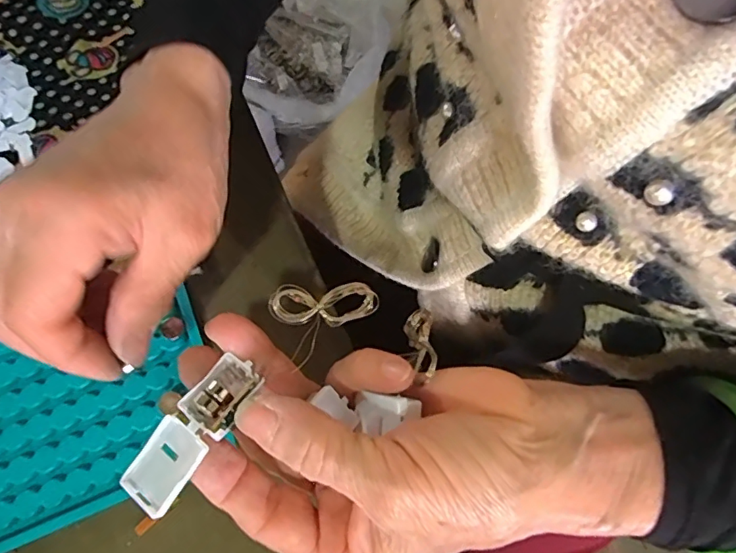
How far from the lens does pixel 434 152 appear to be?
0.759 feet

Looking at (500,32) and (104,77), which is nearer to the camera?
(500,32)

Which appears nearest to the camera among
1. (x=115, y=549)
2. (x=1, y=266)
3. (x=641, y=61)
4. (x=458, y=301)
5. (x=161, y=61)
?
(x=641, y=61)

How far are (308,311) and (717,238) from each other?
14.7 centimetres

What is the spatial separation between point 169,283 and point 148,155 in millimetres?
49

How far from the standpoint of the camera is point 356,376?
0.20m

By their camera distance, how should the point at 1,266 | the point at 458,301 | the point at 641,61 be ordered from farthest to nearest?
the point at 458,301 > the point at 1,266 > the point at 641,61

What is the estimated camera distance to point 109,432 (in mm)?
244

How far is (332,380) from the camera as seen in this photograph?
0.666ft

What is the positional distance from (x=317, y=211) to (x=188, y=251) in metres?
0.19

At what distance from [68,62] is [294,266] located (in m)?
0.19

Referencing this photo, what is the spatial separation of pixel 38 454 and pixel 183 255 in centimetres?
12.9

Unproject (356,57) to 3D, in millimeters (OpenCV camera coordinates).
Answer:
(-21, -412, 977)

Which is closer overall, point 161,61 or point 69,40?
point 161,61

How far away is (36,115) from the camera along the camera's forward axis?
0.30 metres

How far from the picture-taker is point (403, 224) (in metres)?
0.31

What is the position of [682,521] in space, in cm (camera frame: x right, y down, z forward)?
(11.2, 8.7, 18.4)

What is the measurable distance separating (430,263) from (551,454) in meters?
0.14

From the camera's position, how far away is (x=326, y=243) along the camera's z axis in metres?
0.37

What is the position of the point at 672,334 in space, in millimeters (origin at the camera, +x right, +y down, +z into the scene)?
(156, 30, 265)

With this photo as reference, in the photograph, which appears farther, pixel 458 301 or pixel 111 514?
pixel 458 301

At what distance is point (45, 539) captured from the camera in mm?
225

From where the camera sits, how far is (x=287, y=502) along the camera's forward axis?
188mm
